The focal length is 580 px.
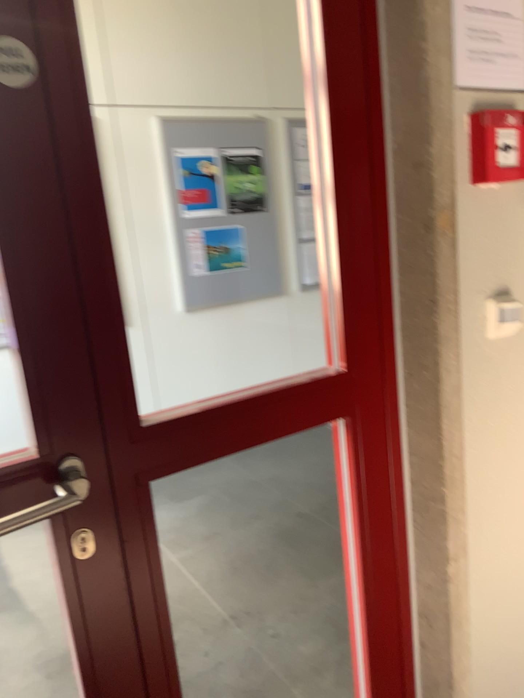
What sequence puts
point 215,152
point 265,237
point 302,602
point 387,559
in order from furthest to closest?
point 265,237 > point 215,152 > point 302,602 > point 387,559

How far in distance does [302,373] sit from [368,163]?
1.32 ft

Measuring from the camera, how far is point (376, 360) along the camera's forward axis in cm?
114

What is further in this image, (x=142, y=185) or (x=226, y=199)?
(x=226, y=199)

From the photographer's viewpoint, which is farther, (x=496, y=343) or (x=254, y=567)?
(x=254, y=567)

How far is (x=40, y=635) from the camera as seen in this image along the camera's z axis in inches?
83.9

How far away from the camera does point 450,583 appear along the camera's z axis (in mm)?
1219

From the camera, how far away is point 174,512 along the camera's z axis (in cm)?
293

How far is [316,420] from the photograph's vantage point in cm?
108

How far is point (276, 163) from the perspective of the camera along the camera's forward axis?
4066mm

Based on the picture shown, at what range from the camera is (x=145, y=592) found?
92cm

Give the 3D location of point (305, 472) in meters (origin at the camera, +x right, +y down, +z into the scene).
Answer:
(0.24, 0.71, 3.30)

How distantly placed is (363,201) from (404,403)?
0.41 metres

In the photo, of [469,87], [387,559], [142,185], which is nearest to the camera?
[469,87]

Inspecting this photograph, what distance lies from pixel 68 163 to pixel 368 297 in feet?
1.92

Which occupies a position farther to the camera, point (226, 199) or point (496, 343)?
point (226, 199)

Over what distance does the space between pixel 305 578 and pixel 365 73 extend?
1.88 meters

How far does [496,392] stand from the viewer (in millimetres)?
1256

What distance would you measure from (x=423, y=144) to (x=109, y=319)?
631mm

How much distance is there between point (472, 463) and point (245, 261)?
2.94 metres

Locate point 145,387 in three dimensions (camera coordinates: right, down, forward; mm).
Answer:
(-775, 263, 3783)

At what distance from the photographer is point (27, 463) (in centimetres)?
82

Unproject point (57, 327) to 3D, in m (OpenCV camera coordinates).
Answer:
(-0.28, -0.03, 0.79)
